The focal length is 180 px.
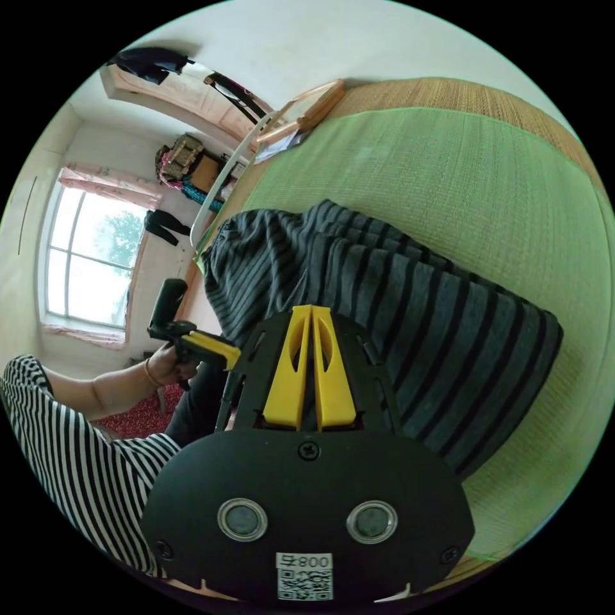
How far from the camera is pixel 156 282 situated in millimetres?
2205

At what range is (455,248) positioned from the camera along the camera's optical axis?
16.5 cm

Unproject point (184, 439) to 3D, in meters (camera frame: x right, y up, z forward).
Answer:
(-0.279, -0.282, 0.281)

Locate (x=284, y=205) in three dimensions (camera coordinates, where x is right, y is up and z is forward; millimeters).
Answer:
(-65, 259, 392)

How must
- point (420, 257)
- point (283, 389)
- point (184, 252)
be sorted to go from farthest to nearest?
point (184, 252) → point (420, 257) → point (283, 389)

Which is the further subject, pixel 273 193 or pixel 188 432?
pixel 273 193

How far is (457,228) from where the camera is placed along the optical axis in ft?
0.538

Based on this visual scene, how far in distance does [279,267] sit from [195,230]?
0.705 m

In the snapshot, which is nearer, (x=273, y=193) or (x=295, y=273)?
(x=295, y=273)

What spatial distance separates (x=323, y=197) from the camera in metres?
0.314

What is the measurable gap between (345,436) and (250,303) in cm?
32.1

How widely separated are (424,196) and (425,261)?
128mm

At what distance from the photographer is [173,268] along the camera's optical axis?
2325mm

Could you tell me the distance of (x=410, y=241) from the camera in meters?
0.167

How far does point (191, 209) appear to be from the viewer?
6.941 feet

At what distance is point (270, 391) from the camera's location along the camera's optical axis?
0.067 meters

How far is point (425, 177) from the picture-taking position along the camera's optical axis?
0.192 metres

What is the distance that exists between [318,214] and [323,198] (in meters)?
0.091

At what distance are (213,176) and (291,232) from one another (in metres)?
2.212

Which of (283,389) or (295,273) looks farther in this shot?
(295,273)

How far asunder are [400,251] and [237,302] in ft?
1.079

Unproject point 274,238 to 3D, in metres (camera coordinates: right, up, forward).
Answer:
(-0.070, 0.142, 0.328)

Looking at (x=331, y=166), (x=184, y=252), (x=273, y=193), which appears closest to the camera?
(x=331, y=166)
